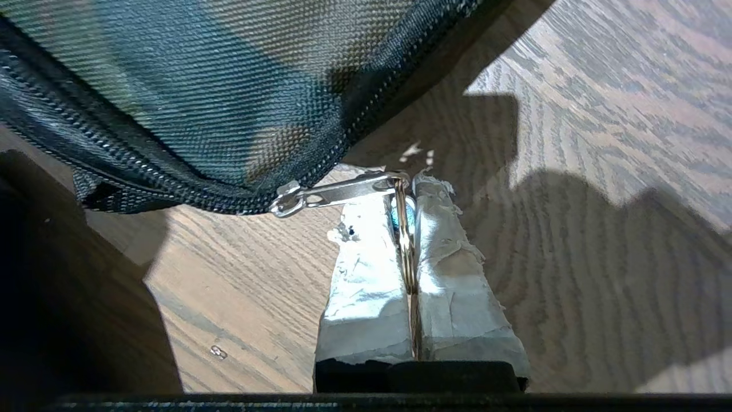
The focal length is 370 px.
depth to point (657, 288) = 0.267 meters
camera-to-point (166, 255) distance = 0.316 meters
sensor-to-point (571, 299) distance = 0.277 meters
